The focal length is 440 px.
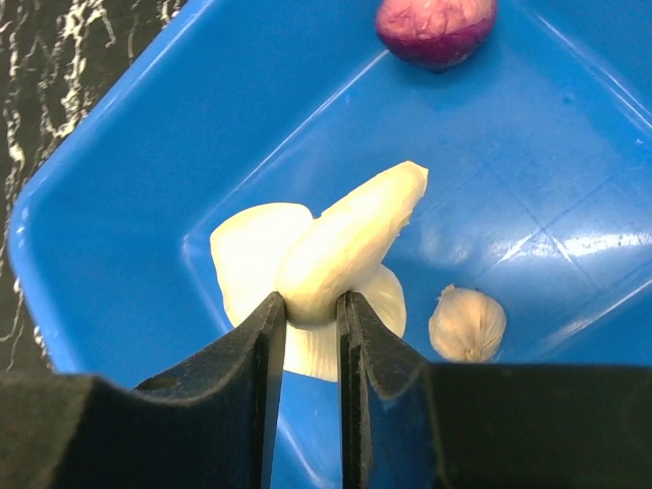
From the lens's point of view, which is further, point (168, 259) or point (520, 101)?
point (168, 259)

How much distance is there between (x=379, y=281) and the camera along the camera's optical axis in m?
0.153

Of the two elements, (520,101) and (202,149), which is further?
(202,149)

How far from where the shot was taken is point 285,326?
0.147 meters

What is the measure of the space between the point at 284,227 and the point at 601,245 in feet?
0.682

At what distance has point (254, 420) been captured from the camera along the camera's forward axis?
0.096 metres

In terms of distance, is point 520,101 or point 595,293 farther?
point 520,101

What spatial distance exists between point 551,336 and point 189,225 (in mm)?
287

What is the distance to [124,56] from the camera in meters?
0.441

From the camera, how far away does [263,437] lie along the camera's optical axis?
0.109 metres

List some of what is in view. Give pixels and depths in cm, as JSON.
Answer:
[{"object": "small beige garlic bulb", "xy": [467, 322], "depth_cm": 25.0}]

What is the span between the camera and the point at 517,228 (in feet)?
0.924

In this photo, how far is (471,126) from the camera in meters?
0.298

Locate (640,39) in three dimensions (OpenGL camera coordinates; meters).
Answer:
(0.167, 0.109, -0.229)

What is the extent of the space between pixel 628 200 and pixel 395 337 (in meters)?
0.234

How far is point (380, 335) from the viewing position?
0.100 m

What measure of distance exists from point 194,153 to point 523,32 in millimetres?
240

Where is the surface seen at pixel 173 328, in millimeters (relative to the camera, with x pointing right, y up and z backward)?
(-114, -63, -331)
